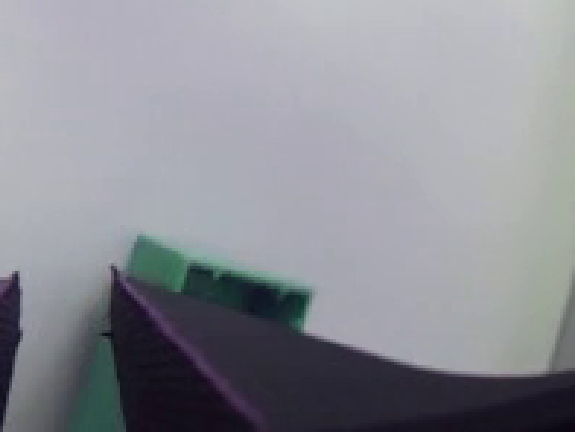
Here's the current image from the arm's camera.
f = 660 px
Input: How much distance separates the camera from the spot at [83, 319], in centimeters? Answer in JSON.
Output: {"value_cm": 12.5}
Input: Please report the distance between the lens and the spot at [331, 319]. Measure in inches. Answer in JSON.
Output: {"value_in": 6.5}
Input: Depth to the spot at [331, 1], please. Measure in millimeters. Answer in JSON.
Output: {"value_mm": 150}
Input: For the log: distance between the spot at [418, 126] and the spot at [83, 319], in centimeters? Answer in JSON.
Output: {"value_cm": 9.9}
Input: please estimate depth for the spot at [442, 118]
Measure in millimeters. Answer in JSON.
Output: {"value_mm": 180}
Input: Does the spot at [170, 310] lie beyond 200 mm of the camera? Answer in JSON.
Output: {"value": false}
